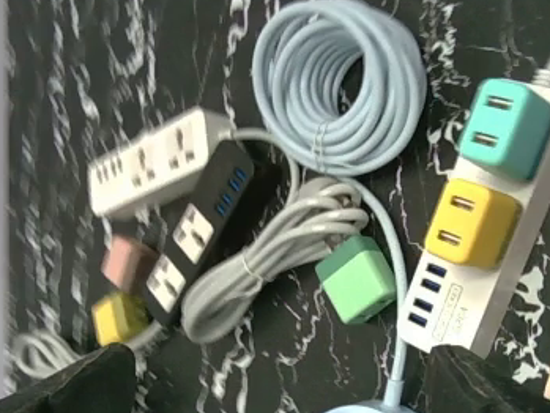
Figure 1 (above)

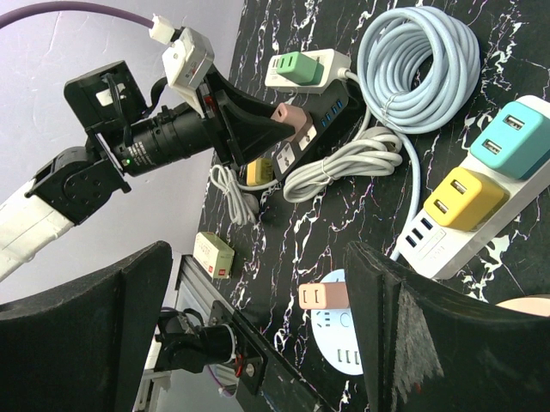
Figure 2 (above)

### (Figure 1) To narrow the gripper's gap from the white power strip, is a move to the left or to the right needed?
Right

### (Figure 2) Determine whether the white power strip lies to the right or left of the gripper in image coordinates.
Right

